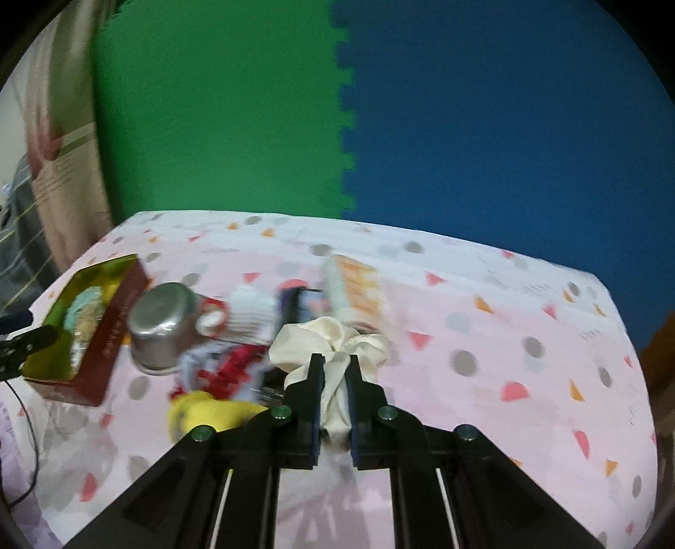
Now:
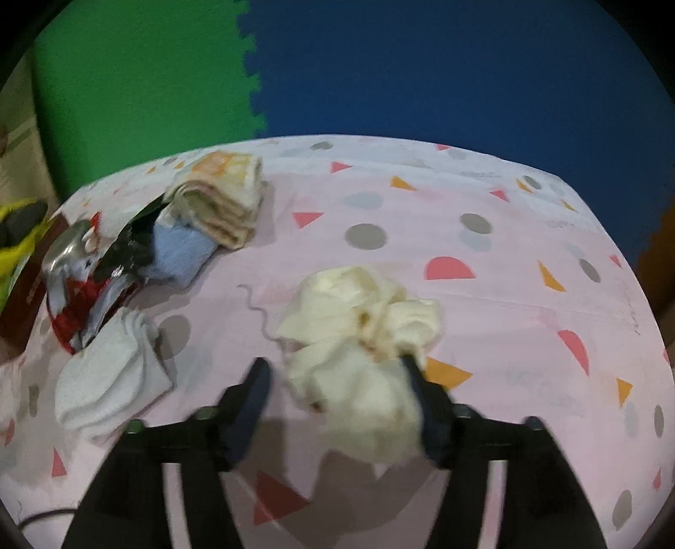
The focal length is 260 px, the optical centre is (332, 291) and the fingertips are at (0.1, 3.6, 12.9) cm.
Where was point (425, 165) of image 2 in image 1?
[497, 281]
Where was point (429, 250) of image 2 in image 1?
[504, 376]
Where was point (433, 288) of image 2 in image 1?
[506, 407]
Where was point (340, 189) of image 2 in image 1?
[439, 308]
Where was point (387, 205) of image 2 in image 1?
[475, 329]
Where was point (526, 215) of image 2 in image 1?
[567, 330]
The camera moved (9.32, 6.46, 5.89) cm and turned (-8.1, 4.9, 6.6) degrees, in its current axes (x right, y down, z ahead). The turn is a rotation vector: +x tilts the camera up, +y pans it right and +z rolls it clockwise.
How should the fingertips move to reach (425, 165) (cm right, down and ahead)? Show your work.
In image 1: (497, 281)
Lens distortion: too large to triangulate
Estimated depth ≈ 27.4 cm
Right of the camera ≈ 11.2 cm
Down from the camera ≈ -15.2 cm
From the fingertips = (right, down, depth) - fingertips = (11.2, -15.2, 27.4) - (0.1, 3.6, 12.9) = (11.1, -18.8, 14.5) cm
Between the fingers? no
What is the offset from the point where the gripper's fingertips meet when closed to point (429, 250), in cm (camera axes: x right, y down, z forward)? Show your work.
In image 1: (504, 376)
Lens distortion: too large to triangulate
Estimated depth ≈ 17.8 cm
Right of the camera ≈ 7.1 cm
Down from the camera ≈ -3.0 cm
From the fingertips = (right, down, depth) - fingertips = (7.1, -3.0, 17.8) - (0.1, 3.6, 12.9) = (7.0, -6.6, 4.9) cm
Between the fingers? no
